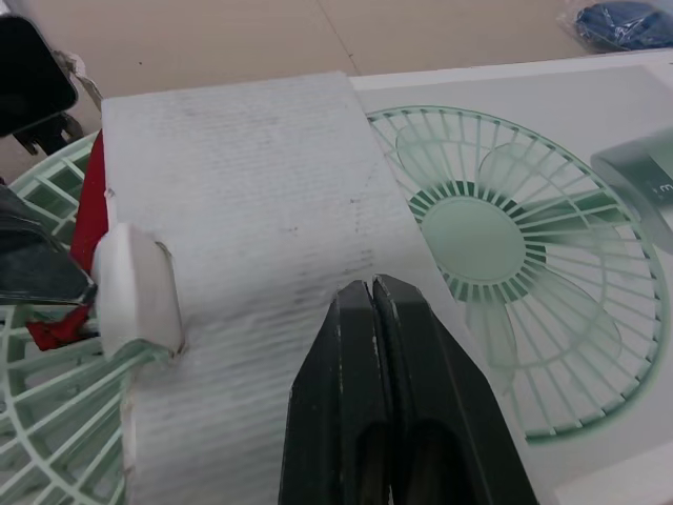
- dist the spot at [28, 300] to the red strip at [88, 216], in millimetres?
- 28 millimetres
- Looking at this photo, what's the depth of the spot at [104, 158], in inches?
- 4.7 inches
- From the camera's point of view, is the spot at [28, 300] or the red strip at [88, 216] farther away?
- the red strip at [88, 216]
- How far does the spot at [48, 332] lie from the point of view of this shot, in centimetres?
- 9.5 centimetres
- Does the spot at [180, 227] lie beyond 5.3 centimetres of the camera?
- yes
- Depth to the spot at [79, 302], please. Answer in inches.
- 3.6 inches
